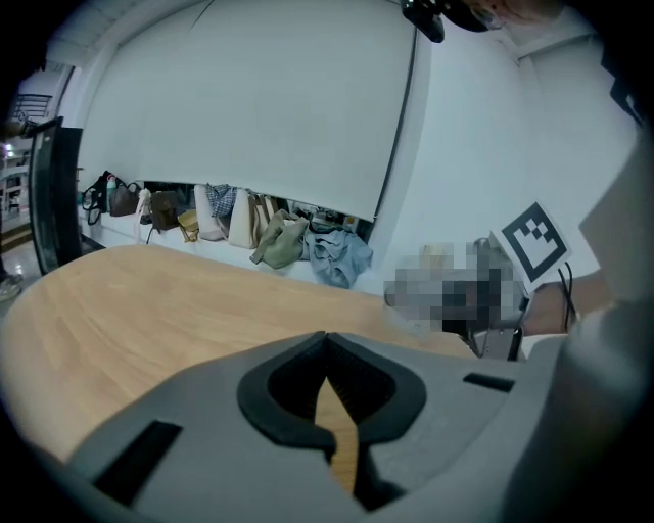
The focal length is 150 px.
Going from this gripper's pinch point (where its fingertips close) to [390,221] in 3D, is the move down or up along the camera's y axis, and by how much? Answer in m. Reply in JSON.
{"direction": "up", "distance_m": 0.237}

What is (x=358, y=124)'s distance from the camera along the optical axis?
645 millimetres

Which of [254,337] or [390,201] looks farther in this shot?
[390,201]

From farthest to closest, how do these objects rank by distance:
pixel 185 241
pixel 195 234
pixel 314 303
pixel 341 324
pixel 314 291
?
1. pixel 195 234
2. pixel 185 241
3. pixel 314 291
4. pixel 314 303
5. pixel 341 324

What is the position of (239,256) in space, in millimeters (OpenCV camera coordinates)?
(-385, -13, 628)

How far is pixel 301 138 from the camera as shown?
2.154 ft

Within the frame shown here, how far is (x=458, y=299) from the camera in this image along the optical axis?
11.1 cm

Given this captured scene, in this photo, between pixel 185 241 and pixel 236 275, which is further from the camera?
pixel 185 241

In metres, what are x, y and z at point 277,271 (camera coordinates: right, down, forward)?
(-0.218, 0.050, 0.661)

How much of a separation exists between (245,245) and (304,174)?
0.453 meters

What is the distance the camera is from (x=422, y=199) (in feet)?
1.943

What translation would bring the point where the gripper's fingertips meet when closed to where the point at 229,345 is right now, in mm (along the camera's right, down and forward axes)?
(-138, 62, 60)

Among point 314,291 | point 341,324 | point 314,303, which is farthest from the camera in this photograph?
point 314,291

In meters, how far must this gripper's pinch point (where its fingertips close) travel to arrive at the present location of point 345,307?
0.220

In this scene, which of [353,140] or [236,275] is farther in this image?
[353,140]

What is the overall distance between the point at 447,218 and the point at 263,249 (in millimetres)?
839

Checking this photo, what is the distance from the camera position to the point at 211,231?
594 millimetres

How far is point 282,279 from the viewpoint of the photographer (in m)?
0.361

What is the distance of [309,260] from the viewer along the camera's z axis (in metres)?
0.673

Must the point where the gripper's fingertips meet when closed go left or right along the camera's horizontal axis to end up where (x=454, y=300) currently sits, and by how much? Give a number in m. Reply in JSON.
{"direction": "right", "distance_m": 0.106}

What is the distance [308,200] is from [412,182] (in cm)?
50.2

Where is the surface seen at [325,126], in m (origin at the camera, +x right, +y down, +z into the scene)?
(-0.007, -0.684, 0.642)

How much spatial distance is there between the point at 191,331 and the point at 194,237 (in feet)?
1.964

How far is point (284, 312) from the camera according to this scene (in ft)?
0.865

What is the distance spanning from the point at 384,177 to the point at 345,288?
0.627 m

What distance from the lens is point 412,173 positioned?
1.833 ft

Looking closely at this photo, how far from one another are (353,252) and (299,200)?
0.382 m
